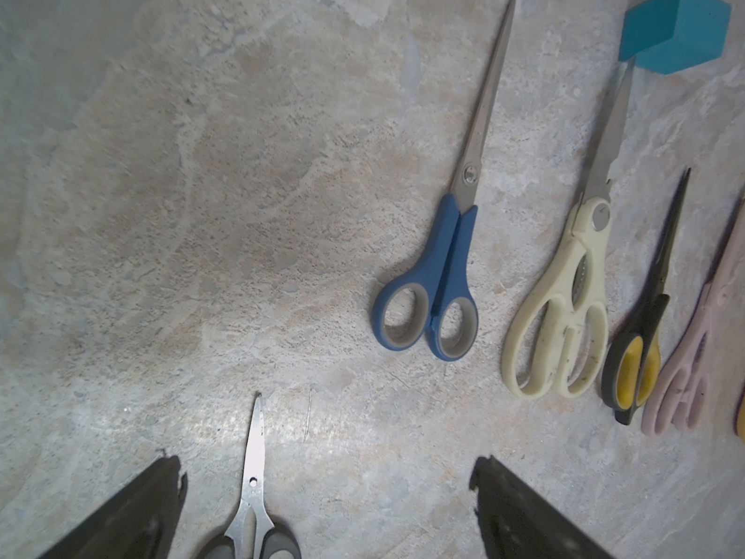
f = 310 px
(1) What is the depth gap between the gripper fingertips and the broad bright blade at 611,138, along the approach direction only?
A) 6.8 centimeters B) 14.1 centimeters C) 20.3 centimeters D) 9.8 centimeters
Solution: B) 14.1 centimeters
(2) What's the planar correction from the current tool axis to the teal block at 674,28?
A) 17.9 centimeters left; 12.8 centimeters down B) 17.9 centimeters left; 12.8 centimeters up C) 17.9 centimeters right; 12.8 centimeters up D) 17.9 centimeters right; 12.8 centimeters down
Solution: C) 17.9 centimeters right; 12.8 centimeters up
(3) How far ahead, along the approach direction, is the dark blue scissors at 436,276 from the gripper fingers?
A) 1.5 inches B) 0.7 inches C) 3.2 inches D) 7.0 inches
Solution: C) 3.2 inches
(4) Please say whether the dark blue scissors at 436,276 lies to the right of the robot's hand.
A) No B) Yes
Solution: B) Yes
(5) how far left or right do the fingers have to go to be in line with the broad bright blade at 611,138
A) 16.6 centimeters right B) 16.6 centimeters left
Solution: A) 16.6 centimeters right
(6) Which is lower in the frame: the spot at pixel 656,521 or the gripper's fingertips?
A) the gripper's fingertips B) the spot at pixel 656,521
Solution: B) the spot at pixel 656,521
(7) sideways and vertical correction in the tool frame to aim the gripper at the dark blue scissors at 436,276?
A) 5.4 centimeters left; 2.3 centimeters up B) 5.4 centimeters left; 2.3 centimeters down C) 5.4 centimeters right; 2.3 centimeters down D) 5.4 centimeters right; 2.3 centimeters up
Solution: D) 5.4 centimeters right; 2.3 centimeters up
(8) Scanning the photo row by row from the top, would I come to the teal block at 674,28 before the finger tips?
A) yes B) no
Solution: A) yes
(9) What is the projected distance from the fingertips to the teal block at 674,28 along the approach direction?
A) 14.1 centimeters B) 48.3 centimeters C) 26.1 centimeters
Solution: A) 14.1 centimeters
